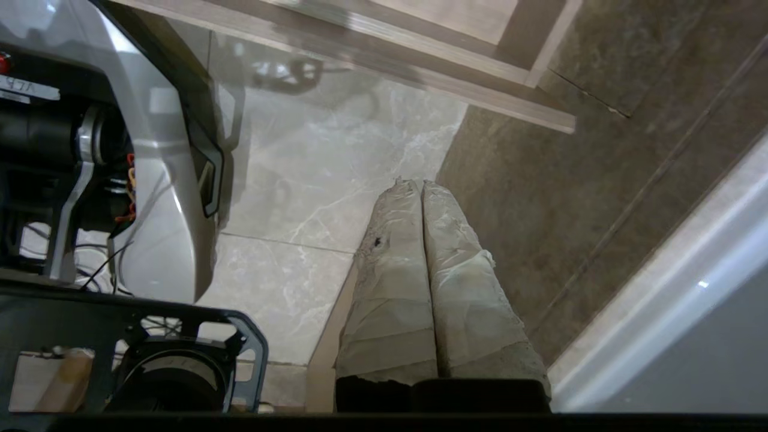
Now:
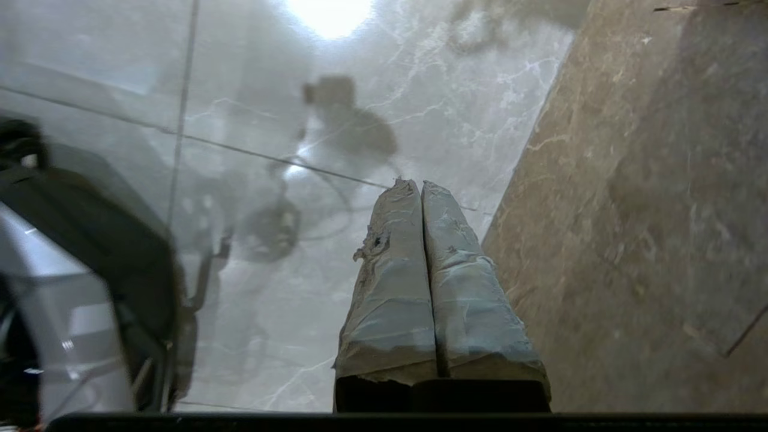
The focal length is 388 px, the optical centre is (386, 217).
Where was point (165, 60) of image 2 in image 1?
out of view
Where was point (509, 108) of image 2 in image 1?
out of view
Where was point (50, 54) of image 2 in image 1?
out of view
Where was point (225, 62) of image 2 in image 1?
out of view
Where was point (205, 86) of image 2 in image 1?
out of view
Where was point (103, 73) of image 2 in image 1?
out of view
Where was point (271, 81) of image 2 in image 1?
out of view
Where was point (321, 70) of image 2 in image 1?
out of view
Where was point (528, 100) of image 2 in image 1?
out of view
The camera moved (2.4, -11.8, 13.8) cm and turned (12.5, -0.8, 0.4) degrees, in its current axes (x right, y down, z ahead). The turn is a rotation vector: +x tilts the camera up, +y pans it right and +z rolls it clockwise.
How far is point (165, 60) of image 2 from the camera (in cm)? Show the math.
In image 1: out of view, so can't triangulate
Depth ~ 57.4 cm
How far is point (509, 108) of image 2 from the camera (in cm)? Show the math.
In image 1: out of view, so can't triangulate
Depth ~ 64.5 cm
